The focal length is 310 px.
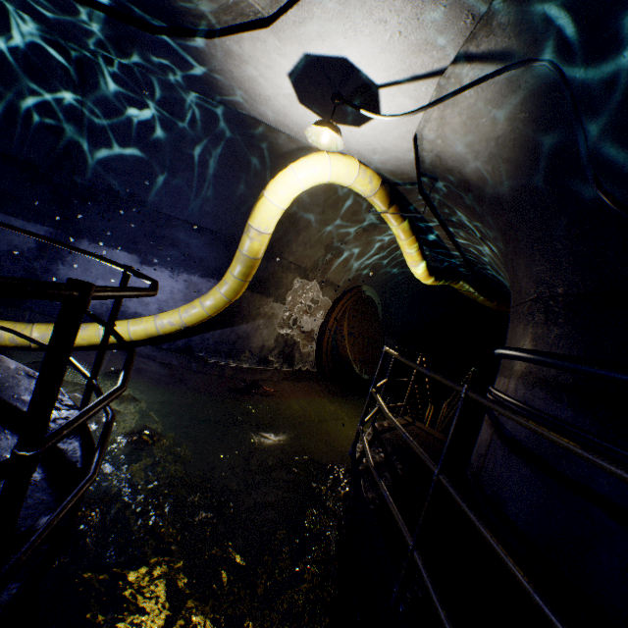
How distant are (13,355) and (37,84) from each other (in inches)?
165

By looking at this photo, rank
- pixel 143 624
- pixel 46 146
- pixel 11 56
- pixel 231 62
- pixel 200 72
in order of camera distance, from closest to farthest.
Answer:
pixel 143 624, pixel 231 62, pixel 200 72, pixel 11 56, pixel 46 146

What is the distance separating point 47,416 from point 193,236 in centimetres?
574

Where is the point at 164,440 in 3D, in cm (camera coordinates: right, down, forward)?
(-190, 160, 399)

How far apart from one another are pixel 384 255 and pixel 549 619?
8.04m

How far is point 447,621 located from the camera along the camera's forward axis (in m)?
1.38

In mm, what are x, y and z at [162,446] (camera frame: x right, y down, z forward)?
(-1872, 1642, 3877)

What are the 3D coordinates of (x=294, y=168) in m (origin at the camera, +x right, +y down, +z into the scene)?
(-0.27, -2.05, 4.41)

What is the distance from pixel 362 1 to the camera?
2.41 m

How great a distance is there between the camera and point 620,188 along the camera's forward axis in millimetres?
2283

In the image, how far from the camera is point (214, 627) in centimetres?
224

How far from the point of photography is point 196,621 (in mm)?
2242

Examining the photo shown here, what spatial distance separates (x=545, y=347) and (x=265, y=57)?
407cm

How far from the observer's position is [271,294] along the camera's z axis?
692 centimetres

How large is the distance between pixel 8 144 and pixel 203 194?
10.3 ft

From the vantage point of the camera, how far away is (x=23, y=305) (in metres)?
5.75

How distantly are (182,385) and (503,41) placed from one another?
6.23 metres

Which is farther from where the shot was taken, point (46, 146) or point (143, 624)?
point (46, 146)

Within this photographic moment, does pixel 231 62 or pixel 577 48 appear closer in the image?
pixel 577 48

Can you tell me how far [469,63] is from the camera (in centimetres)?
270

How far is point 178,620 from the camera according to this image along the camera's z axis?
2.21 metres

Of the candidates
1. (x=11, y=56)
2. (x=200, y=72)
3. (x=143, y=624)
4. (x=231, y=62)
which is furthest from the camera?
(x=11, y=56)

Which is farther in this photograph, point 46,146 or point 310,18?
point 46,146
